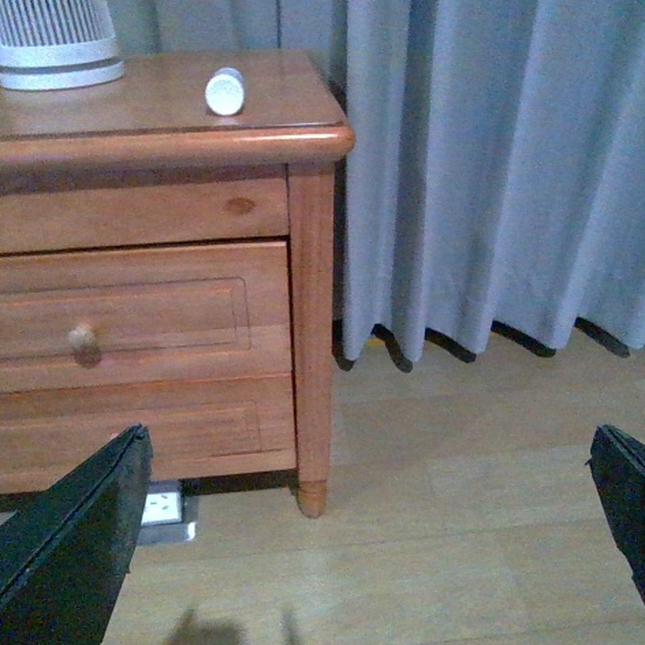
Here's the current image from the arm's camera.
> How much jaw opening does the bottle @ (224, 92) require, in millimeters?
The bottle @ (224, 92): about 31 mm.
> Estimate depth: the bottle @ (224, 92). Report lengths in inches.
The depth is 17.0 in.
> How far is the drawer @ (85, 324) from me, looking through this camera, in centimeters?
I'd estimate 50.6 cm.
